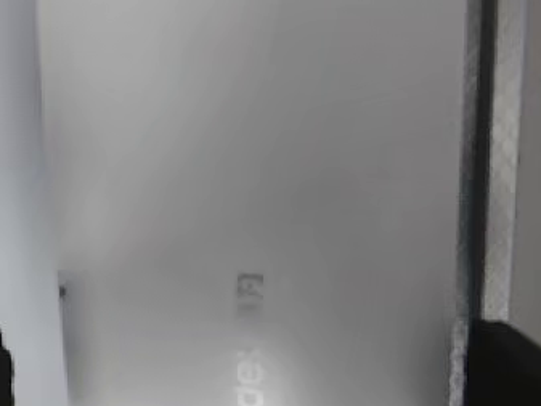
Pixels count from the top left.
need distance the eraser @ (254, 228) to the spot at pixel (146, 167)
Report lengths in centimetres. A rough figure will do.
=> About 2 centimetres apart.
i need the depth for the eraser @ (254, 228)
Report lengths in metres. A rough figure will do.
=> Looks like 0.12 metres.
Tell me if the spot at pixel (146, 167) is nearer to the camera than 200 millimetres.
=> yep
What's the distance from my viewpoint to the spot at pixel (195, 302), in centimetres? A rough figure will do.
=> I'd say 12 centimetres.
